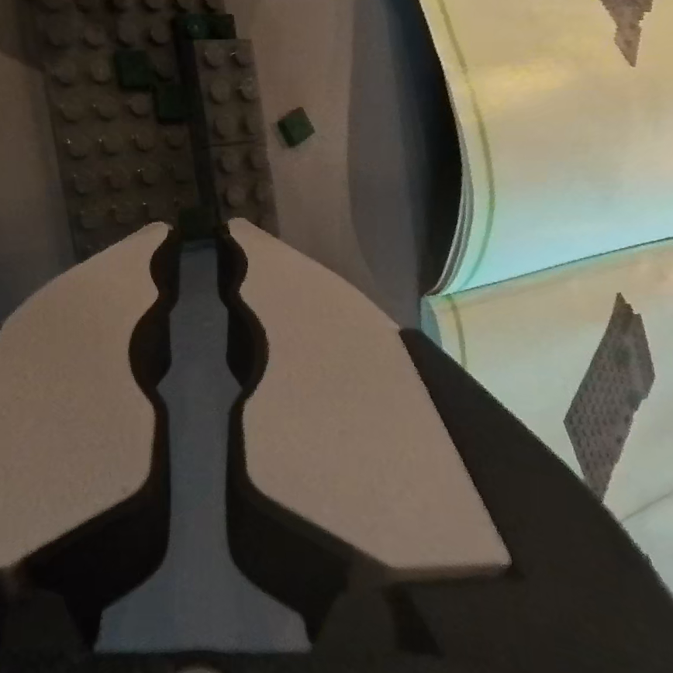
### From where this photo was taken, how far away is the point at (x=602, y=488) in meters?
Around 0.265 metres

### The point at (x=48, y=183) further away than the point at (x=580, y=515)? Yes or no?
Yes

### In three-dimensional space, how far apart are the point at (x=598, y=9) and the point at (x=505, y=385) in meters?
Around 0.127 metres

